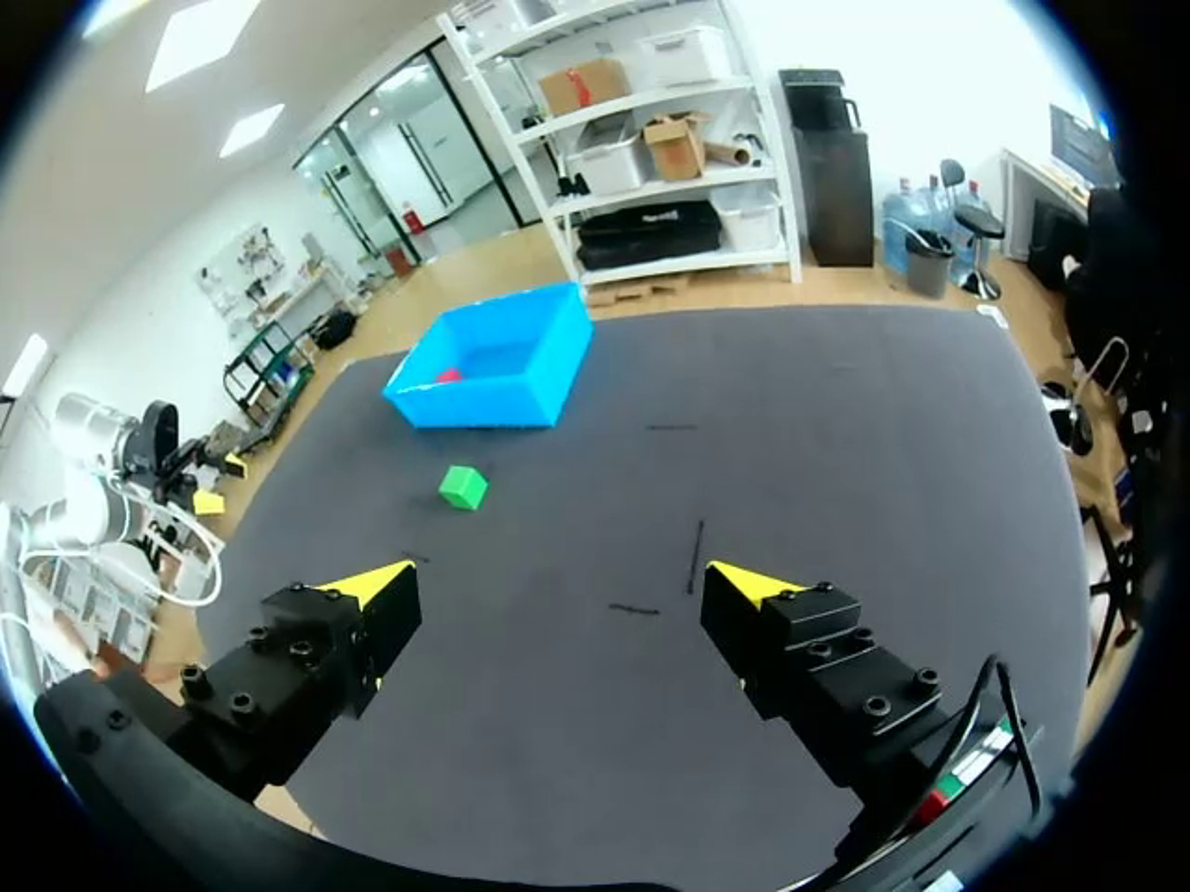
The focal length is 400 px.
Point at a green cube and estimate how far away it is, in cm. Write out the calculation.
Location: (463, 487)
Edges: (442, 477), (484, 498)
Apparent size = √((484 - 442)² + (498 - 477)²) = 47 px
Actual size ≈ 4.6 cm
Distance from the camera = focal length · actual size / apparent size = 400 · 4.6 / 47 = 39.1 cm
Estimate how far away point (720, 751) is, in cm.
16.5
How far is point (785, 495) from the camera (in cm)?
26.2
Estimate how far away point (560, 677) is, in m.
0.236
